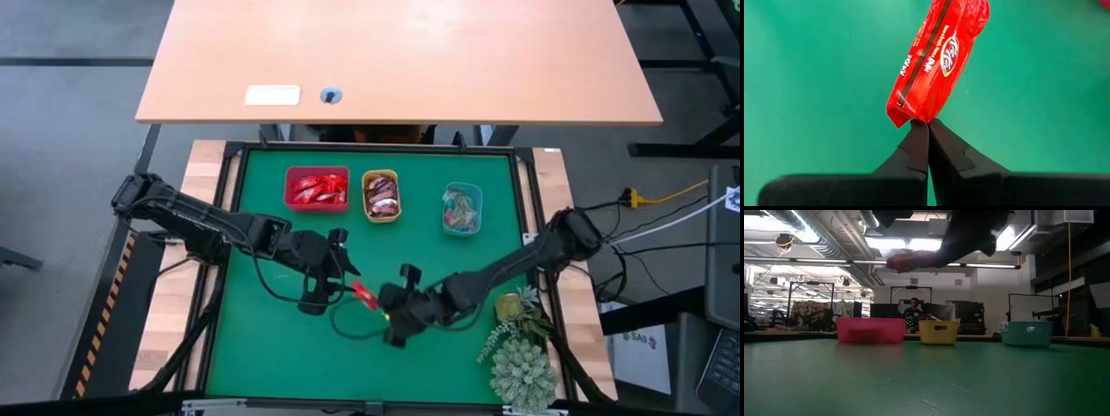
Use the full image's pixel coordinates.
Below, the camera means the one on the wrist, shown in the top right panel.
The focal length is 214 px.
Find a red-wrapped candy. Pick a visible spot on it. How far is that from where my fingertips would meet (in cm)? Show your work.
Where the fingertips would meet: pixel (925, 133), depth ≈ 10.9 cm
Red-wrapped candy: pixel (937, 51), depth ≈ 10.2 cm
Ahead = object depth − fingertip depth = 10.2 − 10.9 = -0.7 cm
Right of the fingertips ≈ 0.5 cm
Down from the fingertips ≈ -4.0 cm
Straight-line distance = √(ahead² + right² + down²) = √((-0.7)² + 0.5² + (-4.0)²) = 4.1 cm
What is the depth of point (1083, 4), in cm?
27.1
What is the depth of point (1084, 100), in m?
0.229
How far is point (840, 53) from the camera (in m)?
0.262
